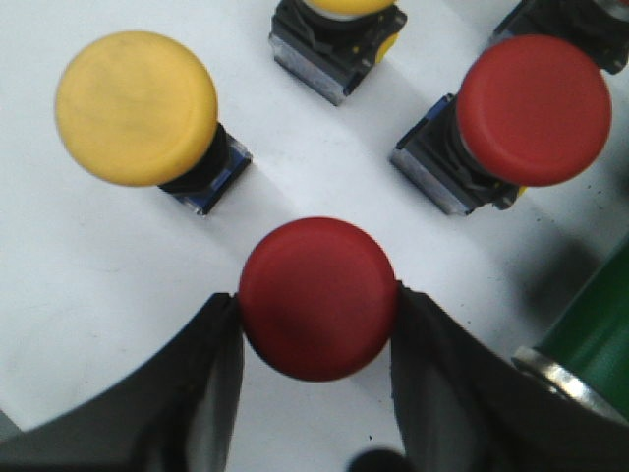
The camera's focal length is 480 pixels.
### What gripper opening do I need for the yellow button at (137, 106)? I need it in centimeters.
I'd say 3.8 centimeters.

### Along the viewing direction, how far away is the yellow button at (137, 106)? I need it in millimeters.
Its depth is about 115 millimeters.

